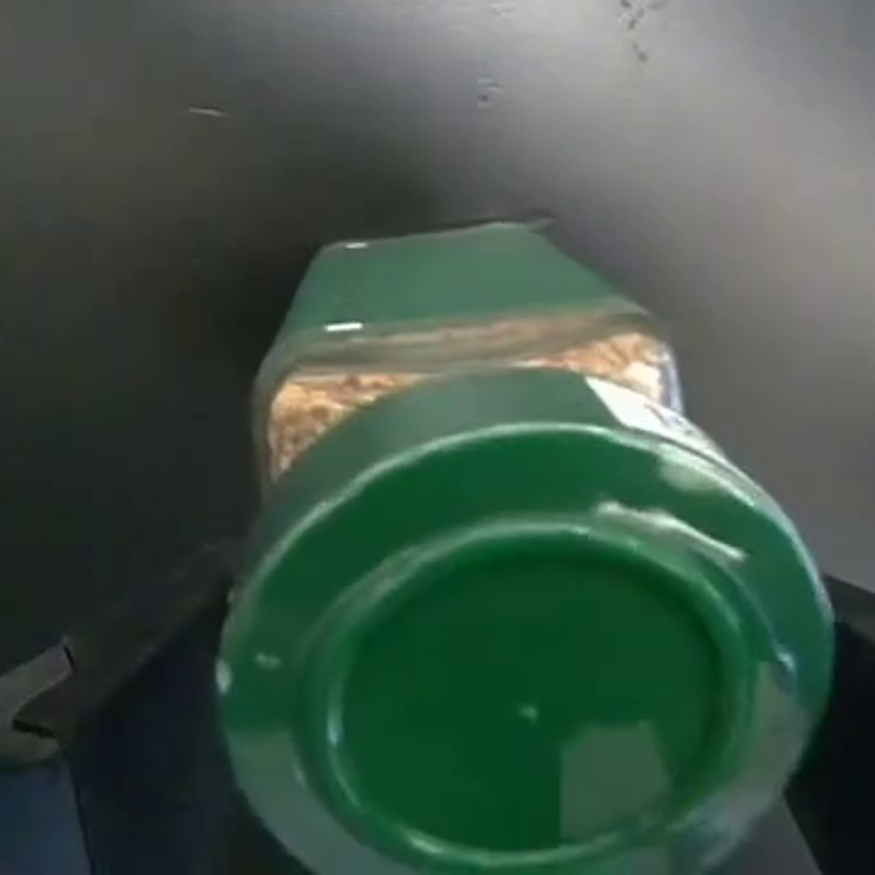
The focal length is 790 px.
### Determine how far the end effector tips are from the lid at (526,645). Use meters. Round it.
0.05 meters

